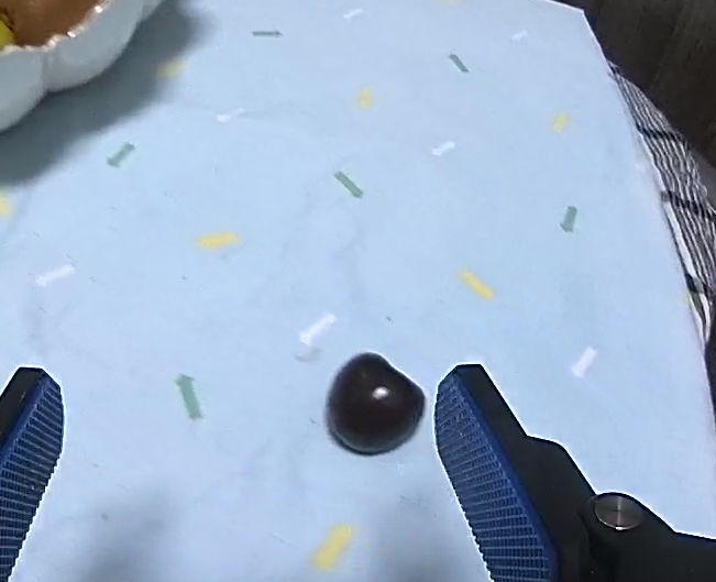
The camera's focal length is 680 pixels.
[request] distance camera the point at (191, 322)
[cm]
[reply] 22.7
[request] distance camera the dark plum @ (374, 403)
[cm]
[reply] 19.4
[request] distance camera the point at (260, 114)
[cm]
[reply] 29.7
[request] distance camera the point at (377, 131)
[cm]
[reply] 29.8
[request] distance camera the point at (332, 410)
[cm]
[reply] 20.0
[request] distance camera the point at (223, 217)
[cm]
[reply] 25.7
